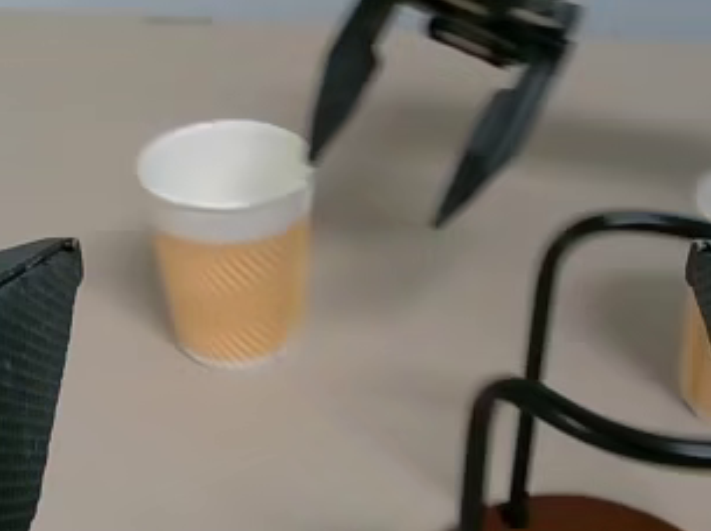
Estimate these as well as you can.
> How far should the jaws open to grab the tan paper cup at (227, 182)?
Roughly 62mm.
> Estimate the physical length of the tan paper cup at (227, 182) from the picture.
Roughly 103mm.
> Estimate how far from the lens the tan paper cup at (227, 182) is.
Roughly 389mm.
